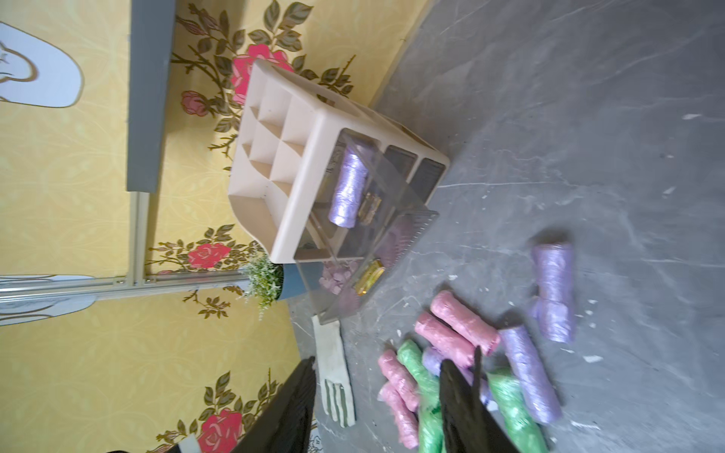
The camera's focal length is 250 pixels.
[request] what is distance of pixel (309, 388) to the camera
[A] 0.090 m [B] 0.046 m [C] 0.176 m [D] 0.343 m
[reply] [A]
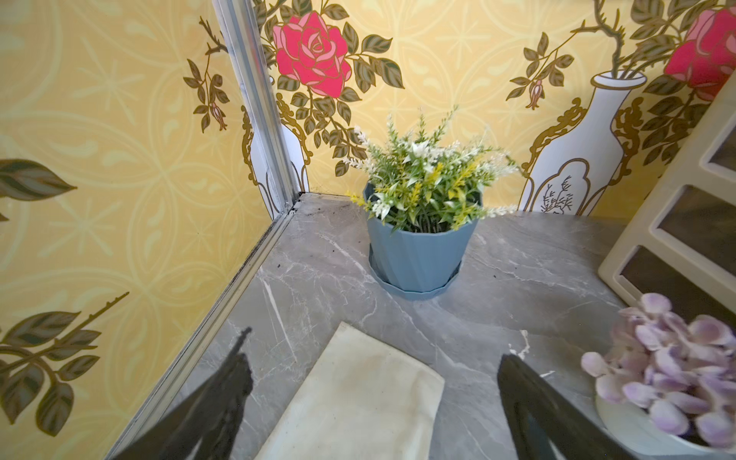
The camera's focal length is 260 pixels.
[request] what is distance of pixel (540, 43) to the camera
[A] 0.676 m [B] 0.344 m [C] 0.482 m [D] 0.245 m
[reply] [B]
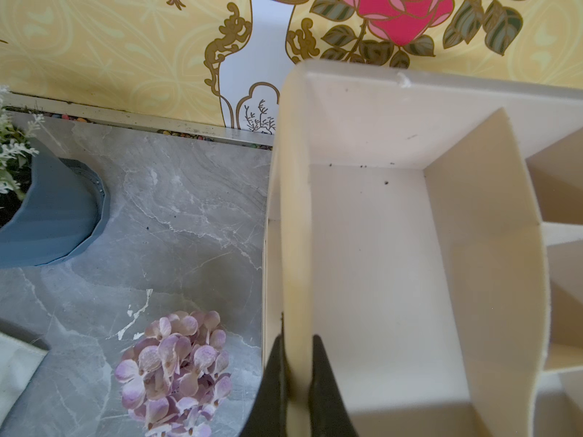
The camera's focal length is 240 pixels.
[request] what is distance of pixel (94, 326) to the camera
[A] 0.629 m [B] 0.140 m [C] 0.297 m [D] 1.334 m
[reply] [C]
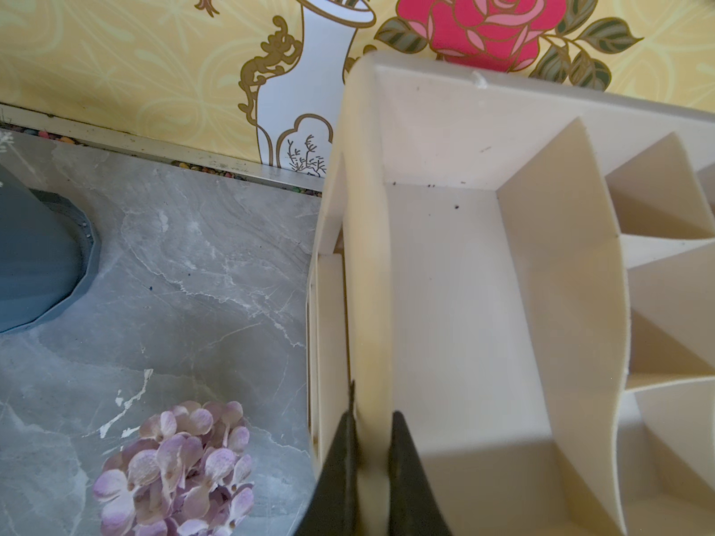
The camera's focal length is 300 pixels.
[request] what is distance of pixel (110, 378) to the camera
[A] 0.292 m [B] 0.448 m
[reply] [A]
